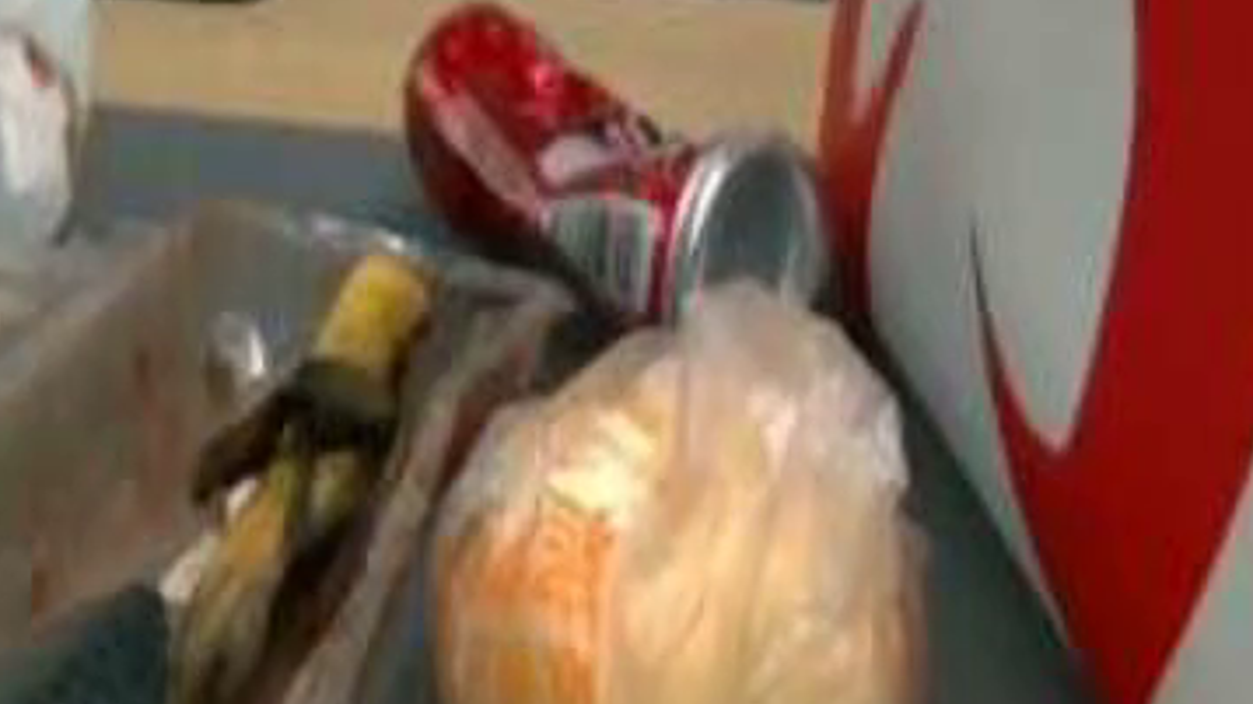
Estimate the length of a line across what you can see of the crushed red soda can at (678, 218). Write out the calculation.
Real size: about 12.6 cm
Edge pixels: (403, 90), (831, 290)
Size in the image = sqrt((831 - 403)^2 + (290 - 90)^2) = 472 px
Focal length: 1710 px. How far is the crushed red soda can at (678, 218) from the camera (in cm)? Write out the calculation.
Depth = focal length * real size / size in the image = 1710 * 12.6 / 472 = 45.6 cm
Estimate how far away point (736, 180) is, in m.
0.420
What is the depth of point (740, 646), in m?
0.253
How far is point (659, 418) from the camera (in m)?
0.269
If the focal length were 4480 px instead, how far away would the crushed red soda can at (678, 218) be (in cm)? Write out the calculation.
Depth = focal length * real size / size in the image = 4480 * 12.6 / 472 = 119.6 cm
